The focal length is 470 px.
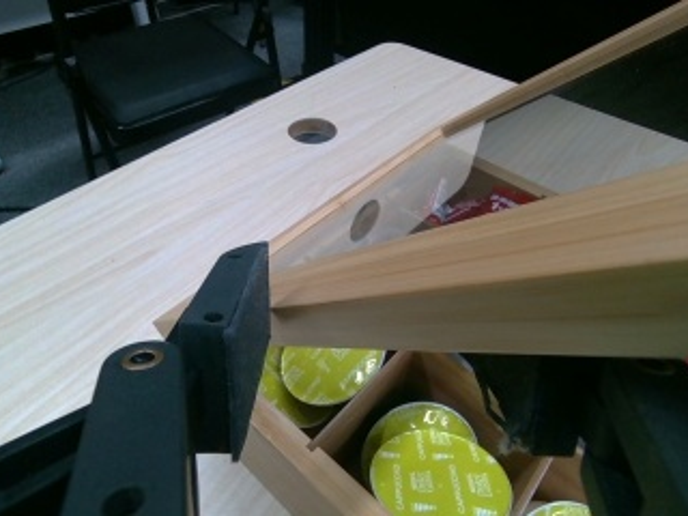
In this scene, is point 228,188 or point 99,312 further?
point 228,188

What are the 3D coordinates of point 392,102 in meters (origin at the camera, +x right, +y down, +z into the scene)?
(0.054, -0.174, 0.523)

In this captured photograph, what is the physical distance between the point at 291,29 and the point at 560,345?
2333 mm

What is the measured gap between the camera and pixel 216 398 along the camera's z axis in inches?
2.96

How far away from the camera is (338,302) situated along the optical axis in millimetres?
93

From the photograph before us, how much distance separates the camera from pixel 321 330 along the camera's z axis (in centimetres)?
10.5

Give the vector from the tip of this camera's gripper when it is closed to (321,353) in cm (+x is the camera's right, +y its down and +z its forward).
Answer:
(-1.7, 3.7, 10.4)

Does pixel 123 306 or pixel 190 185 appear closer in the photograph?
pixel 123 306

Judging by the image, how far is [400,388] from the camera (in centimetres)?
22.3

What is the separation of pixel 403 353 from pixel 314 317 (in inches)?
4.58

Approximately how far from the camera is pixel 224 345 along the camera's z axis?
7.3cm

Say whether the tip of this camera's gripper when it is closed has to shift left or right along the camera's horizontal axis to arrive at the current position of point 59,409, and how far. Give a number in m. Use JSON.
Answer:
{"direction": "left", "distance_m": 0.169}

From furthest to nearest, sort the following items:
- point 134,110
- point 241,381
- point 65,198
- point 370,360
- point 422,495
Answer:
point 134,110
point 65,198
point 370,360
point 422,495
point 241,381

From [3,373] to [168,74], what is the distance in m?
0.869

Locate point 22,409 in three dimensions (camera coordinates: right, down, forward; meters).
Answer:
(-0.183, 0.086, 0.258)

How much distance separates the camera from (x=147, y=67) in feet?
3.294

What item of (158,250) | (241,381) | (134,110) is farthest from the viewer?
(134,110)

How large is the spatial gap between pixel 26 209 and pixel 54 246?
1156mm

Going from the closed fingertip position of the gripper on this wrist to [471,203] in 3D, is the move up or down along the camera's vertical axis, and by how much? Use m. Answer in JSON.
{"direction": "up", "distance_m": 0.043}

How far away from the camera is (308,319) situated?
0.106 metres

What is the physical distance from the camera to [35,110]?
1.637 m

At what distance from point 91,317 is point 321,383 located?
0.605 ft

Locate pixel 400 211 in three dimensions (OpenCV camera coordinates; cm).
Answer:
(3.4, -2.8, 28.5)

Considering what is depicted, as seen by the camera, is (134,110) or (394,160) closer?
(394,160)

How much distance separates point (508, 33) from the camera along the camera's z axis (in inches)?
44.12

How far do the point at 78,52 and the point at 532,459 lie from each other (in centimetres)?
122.1

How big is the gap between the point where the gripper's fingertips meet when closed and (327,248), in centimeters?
14.3
